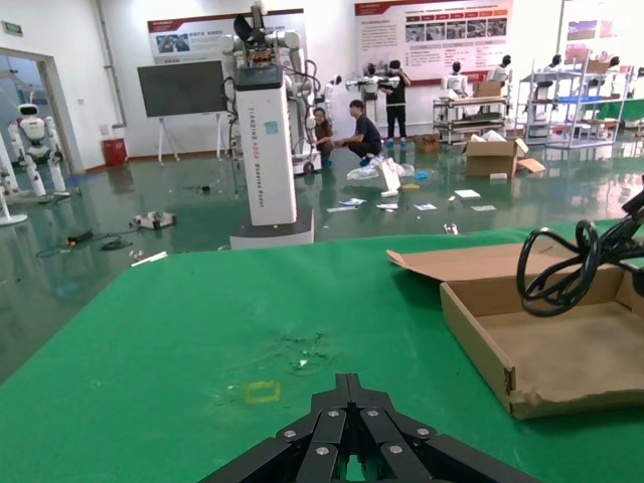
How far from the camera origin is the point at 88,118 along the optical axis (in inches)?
233.30

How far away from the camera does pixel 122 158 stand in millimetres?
6424

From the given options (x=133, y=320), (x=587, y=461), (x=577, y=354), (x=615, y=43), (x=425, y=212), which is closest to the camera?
(x=587, y=461)

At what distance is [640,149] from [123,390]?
6.394m

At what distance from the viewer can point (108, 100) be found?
6.204m

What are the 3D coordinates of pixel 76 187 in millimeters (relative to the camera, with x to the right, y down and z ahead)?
(-3256, -697, 5259)

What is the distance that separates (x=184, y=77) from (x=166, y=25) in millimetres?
773

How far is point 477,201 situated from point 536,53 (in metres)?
3.754

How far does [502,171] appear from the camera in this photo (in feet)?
14.320

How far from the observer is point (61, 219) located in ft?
13.083

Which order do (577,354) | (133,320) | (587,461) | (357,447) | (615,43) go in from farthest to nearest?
(615,43), (133,320), (577,354), (587,461), (357,447)

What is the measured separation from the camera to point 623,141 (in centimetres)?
536.5

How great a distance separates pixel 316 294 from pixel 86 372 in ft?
1.110

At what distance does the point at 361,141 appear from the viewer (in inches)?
187.45

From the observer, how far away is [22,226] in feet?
12.725

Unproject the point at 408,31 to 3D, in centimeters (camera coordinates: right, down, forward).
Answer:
(132.4, -310.2, 584.9)

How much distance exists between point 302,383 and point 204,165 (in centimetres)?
602.7

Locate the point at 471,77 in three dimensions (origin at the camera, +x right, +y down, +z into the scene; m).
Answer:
(2.304, -2.447, 5.937)

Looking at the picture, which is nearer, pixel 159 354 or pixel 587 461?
pixel 587 461

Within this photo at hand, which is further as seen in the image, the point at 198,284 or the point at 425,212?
the point at 425,212

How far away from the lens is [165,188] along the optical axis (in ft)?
16.312

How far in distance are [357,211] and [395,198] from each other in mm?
510
